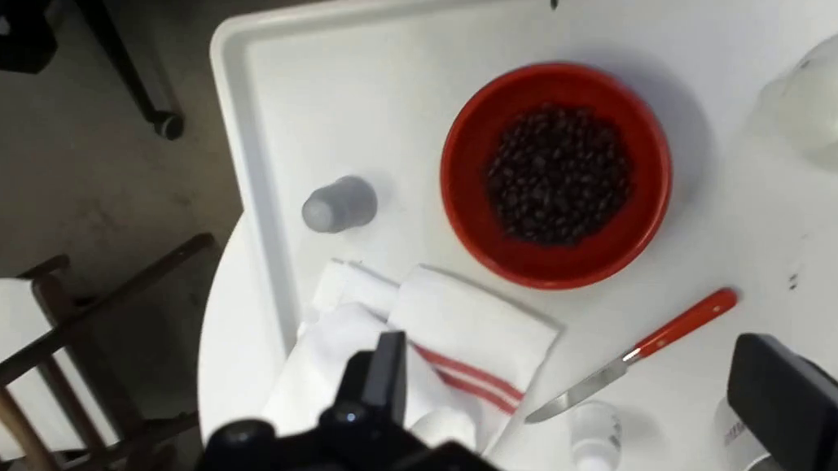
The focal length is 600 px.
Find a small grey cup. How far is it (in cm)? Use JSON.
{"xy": [339, 204], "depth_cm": 48.2}
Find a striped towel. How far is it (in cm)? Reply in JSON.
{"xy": [469, 319], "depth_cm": 53.0}
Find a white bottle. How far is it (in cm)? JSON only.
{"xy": [595, 436], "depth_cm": 50.2}
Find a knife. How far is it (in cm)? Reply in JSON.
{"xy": [634, 355], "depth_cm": 50.5}
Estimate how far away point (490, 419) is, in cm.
54.3
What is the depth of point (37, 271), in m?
1.68
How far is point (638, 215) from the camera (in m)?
0.44
